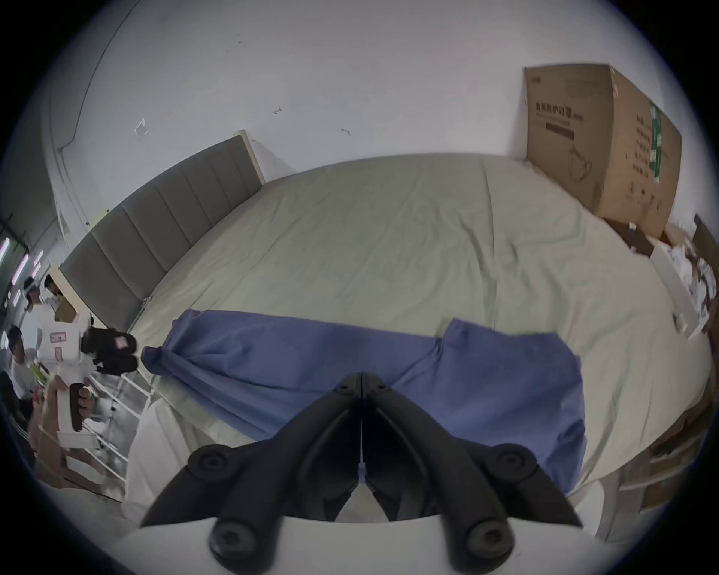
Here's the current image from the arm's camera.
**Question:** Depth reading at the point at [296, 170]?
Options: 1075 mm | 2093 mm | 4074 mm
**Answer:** 1075 mm

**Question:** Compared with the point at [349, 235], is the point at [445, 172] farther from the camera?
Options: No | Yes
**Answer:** Yes

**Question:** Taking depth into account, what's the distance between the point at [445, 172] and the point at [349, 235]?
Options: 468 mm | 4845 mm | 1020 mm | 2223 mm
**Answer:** 468 mm

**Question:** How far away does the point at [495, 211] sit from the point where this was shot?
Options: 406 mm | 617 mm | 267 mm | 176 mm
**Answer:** 406 mm

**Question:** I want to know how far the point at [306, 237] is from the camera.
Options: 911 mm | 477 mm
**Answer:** 477 mm

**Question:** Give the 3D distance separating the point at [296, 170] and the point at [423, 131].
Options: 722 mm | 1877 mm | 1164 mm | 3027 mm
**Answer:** 722 mm

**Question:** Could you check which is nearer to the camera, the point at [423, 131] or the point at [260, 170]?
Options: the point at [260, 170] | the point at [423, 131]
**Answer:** the point at [423, 131]

